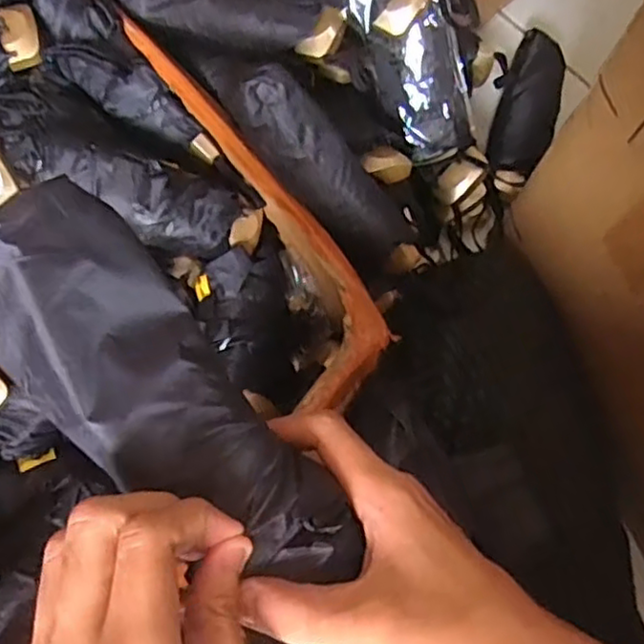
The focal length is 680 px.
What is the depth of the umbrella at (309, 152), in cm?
46.2
